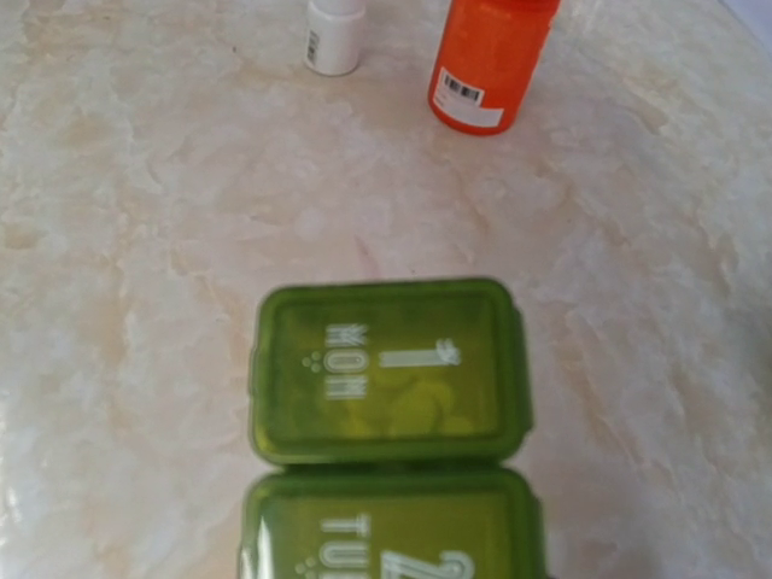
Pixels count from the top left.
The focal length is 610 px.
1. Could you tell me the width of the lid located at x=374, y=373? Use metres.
0.026
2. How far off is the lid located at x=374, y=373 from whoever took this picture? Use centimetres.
8.7
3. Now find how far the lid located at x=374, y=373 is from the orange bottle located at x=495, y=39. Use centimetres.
24.4
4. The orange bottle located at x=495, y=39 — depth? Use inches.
11.2
